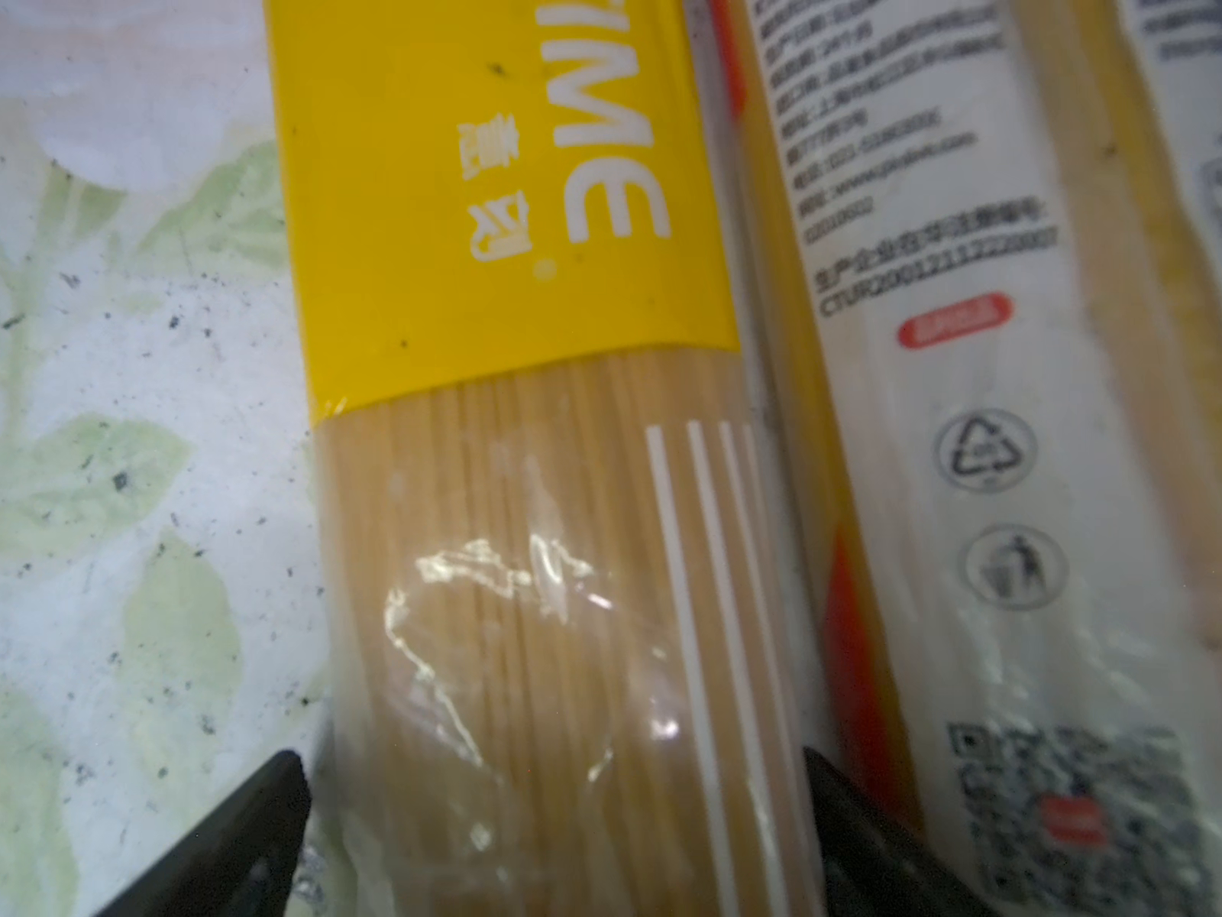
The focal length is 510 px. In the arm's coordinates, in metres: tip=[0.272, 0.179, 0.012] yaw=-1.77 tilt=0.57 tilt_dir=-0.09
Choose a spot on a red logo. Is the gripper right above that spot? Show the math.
Red logo: pixel (981, 313)
Where the gripper would land: (536, 780)
Error right in the picture ~ 0.065 m
Error up in the picture ~ 0.071 m
Picture right, in the arm's axes = (cos(yaw), sin(yaw)) = (cos(-1.77), sin(-1.77)) = (-0.198, -0.980)
Picture up, in the arm's axes = (-sin(yaw), cos(yaw)) = (0.980, -0.198)
Move = error right * picture right + error up * picture up = 0.065 * (-0.198, -0.980) + 0.071 * (0.980, -0.198) = (0.057, -0.078) m
New position = tip + move = (0.272, 0.179) + (0.057, -0.078) = (0.329, 0.101) m
Length of the move = sqrt(0.057**2 + (-0.078)**2) = 0.097 m
Lined up (within 0.02 m)? 0.097 >= 0.02, so no
